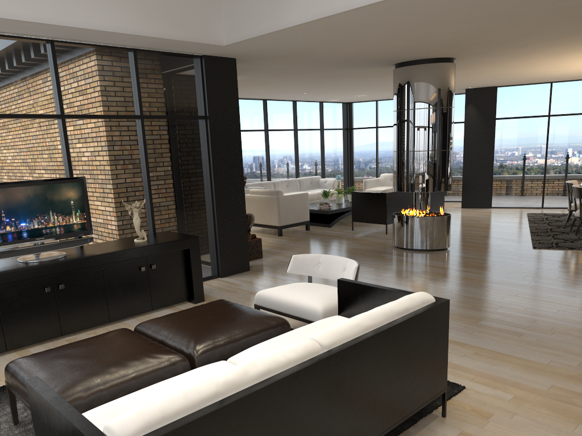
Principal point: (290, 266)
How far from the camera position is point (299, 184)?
12.5 m

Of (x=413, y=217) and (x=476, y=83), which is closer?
(x=413, y=217)

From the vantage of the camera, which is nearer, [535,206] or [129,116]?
[129,116]

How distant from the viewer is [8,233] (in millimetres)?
4392

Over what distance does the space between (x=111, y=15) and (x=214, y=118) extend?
179 centimetres

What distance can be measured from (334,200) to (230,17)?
673 cm

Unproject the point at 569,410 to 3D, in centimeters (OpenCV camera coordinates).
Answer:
(170, 88, 306)

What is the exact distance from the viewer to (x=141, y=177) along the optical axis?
5.70m

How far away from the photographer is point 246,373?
1.96 metres

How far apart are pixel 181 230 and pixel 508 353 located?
3954 millimetres

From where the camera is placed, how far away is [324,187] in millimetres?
12791

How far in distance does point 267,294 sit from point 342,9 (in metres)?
2.51

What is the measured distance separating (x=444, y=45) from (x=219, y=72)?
273cm

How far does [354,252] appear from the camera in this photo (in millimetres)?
7756

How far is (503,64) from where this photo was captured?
7851mm

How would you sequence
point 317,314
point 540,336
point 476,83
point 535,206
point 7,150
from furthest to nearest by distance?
point 535,206 > point 476,83 > point 7,150 > point 540,336 > point 317,314

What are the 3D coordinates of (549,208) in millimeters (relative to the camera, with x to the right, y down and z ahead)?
(5860, -1303, 11381)

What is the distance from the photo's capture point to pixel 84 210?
482 centimetres

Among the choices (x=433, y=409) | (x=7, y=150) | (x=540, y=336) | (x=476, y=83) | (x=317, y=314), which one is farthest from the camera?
(x=476, y=83)

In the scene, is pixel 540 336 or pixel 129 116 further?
pixel 129 116

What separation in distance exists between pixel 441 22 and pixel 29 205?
13.8ft

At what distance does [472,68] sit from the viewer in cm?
820

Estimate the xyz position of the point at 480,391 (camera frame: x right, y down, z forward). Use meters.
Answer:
(1.26, 0.84, 3.34)
